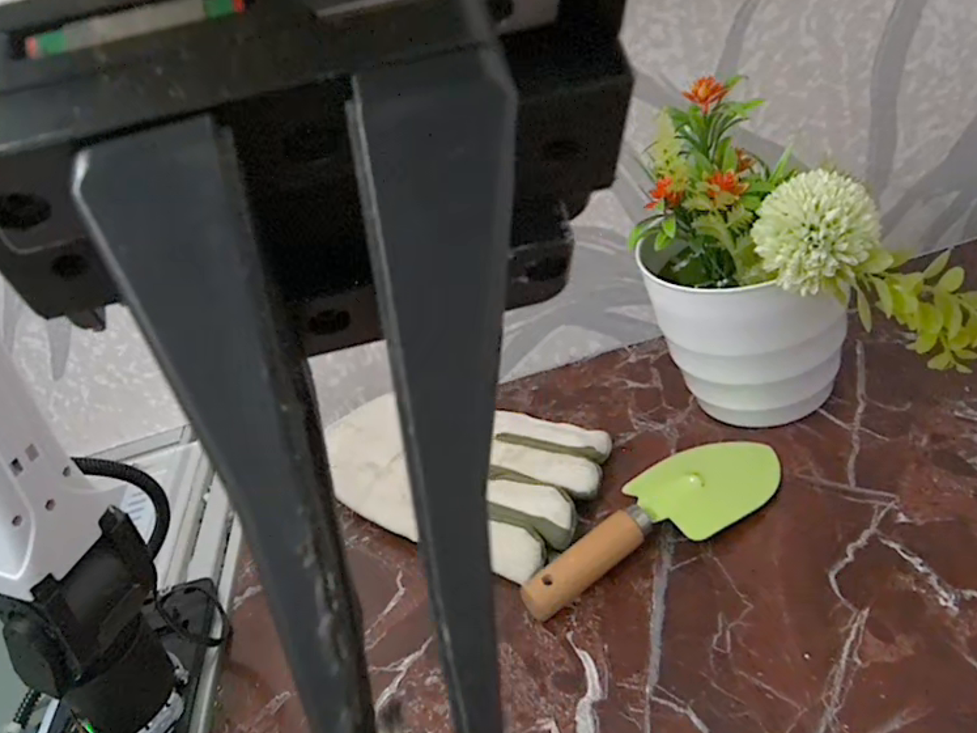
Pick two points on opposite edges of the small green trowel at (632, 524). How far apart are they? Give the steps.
Actual size: about 17.6 cm
Edges: (533, 574), (774, 454)
Size in pixels = sqrt((774 - 533)^2 + (574 - 454)^2) = 269 px
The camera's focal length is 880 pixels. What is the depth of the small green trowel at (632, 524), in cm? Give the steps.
Depth = focal length * actual size / size in pixels = 880 * 17.6 / 269 = 57.6 cm
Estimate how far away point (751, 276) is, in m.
0.539
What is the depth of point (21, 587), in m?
0.458
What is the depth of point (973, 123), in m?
0.714
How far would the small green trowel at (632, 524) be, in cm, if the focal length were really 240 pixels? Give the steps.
Depth = focal length * actual size / size in pixels = 240 * 17.6 / 269 = 15.7 cm
